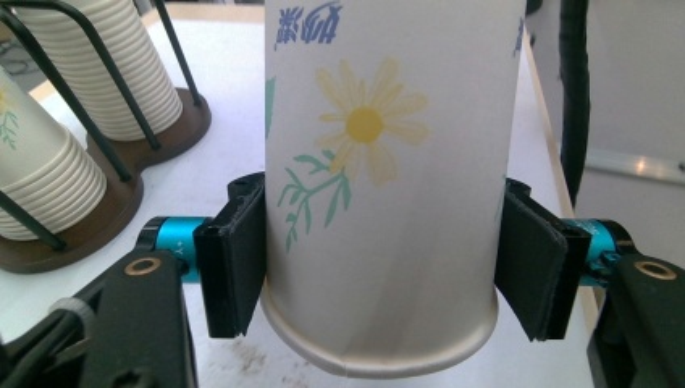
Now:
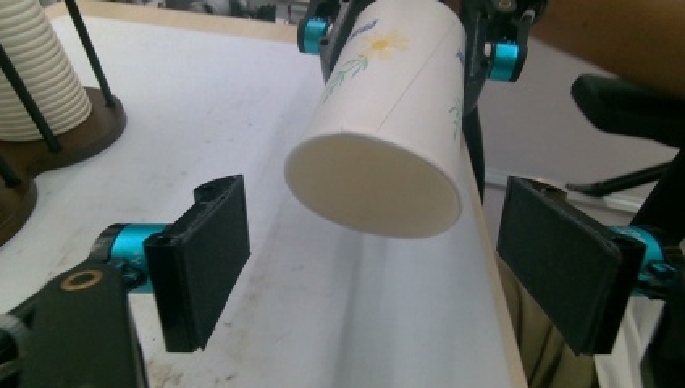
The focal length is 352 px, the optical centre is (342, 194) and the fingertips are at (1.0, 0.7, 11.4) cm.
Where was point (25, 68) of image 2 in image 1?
[131, 77]
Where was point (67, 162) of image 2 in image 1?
[165, 158]
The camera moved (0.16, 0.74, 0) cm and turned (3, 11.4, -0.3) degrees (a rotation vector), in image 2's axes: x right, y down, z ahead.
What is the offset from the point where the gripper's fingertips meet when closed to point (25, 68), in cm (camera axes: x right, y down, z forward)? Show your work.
In image 1: (131, 77)
Lens distortion: small
Without the rotation = (131, 77) rotated by (-3, -11.4, 0.3) degrees = (27, 79)
Parallax in y = 79 - 68 = 11 px
Pixels from centre = 79 - 194 = -115 px
Depth = (focal length × move down - pixels from centre × move ahead) / parallax = (352 × 0.74 - (-115) × 0) / 11 = (260.48 - 0) / 11 = 260.48 / 11 = 23.7 cm
Right of the camera ≈ -21.6 cm
Down from the camera ≈ -8.5 cm
Offset = (right, down, depth) - fingertips = (-21.6, -8.5, 23.7) - (1.0, 0.7, 11.4) = (-22.6, -9.2, 12.3) cm
Between the fingers? no
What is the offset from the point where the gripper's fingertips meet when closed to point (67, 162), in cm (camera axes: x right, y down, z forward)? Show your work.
In image 1: (165, 158)
Lens distortion: small
Without the rotation = (165, 158) rotated by (-3, -11.4, 0.3) degrees = (67, 172)
Parallax in y = 172 - 162 = 10 px
Pixels from centre = 172 - 194 = -22 px
Depth = (focal length × move down - pixels from centre × move ahead) / parallax = (352 × 0.74 - (-22) × 0) / 10 = (260.48 - 0) / 10 = 260.48 / 10 = 26.0 cm
Right of the camera ≈ -20.6 cm
Down from the camera ≈ -2.4 cm
Offset = (right, down, depth) - fingertips = (-20.6, -2.4, 26.0) - (1.0, 0.7, 11.4) = (-21.6, -3.1, 14.6) cm
Between the fingers? no
